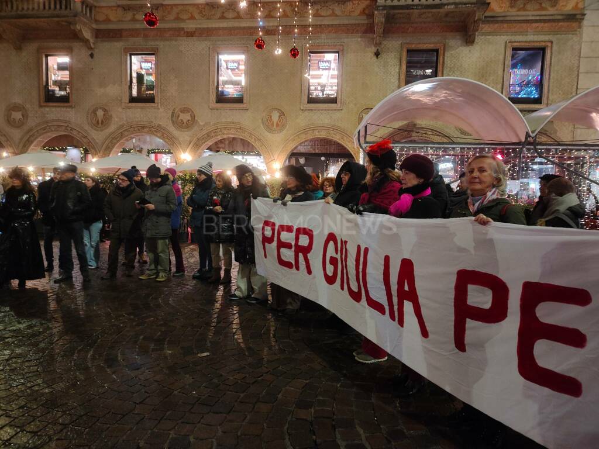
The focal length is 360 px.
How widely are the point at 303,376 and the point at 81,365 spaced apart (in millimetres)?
2083

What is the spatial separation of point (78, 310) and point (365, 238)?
13.3 feet

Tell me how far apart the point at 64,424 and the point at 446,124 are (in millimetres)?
14687

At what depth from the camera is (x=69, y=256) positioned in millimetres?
6418

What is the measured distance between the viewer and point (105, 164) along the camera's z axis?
11.3 meters

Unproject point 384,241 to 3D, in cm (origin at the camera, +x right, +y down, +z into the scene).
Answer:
(71, 14, 306)

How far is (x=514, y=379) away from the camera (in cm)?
204

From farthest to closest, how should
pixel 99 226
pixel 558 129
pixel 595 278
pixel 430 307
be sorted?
pixel 558 129 → pixel 99 226 → pixel 430 307 → pixel 595 278

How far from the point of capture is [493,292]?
2156 mm

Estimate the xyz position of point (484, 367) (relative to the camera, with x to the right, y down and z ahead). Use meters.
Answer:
(1.11, 0.86, 2.19)

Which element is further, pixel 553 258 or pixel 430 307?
pixel 430 307

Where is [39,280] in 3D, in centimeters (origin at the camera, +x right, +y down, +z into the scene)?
(-459, 100, 643)

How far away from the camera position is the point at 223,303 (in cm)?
530

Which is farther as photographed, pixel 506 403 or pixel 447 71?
pixel 447 71

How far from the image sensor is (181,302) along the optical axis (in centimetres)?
532

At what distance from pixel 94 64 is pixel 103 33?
4.34 ft

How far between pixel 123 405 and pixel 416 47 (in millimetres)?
15144

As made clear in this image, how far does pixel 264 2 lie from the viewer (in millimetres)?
14258

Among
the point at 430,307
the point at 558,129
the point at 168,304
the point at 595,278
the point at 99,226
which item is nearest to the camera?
the point at 595,278

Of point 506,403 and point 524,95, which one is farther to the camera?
point 524,95

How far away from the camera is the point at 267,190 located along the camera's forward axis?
5609 millimetres

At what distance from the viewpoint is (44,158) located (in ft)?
39.6

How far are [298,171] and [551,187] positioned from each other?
10.7 feet
